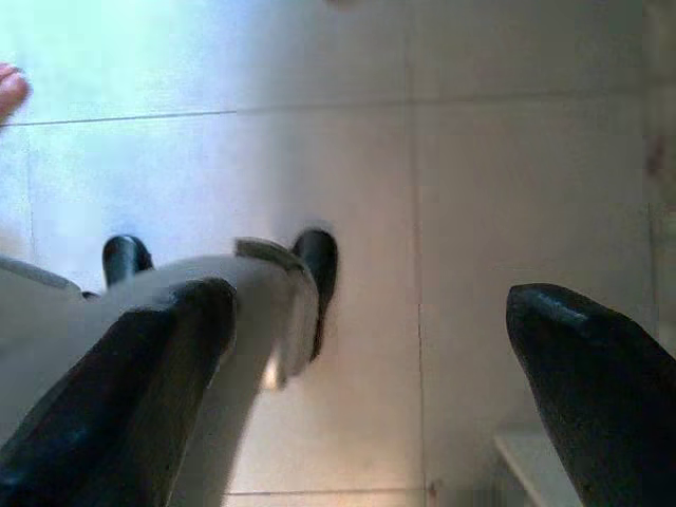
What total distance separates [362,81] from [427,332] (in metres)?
0.371

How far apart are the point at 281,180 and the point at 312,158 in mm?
53

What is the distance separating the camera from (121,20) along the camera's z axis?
602mm

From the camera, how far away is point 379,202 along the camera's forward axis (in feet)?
1.996

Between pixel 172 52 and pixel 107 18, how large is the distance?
106 millimetres

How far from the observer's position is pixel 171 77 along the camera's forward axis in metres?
0.605

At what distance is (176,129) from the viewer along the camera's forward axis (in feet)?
2.002

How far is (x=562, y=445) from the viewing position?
81mm

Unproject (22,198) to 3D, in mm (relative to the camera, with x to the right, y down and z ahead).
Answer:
(-465, -79, 623)

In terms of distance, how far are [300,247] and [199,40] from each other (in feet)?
1.077

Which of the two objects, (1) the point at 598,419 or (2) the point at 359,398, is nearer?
(1) the point at 598,419

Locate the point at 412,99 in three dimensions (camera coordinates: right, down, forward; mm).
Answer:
(106, -214, 597)

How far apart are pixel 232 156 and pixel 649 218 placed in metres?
0.608

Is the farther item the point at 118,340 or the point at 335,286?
the point at 335,286

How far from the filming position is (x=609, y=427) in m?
0.068

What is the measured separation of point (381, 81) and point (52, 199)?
0.510m

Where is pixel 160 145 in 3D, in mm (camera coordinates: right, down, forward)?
(-257, -154, 613)

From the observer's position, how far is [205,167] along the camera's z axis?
2.008 feet

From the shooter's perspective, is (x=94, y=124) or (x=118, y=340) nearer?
(x=118, y=340)

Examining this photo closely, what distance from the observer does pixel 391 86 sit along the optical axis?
1.955 feet

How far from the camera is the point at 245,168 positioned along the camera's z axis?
610 mm
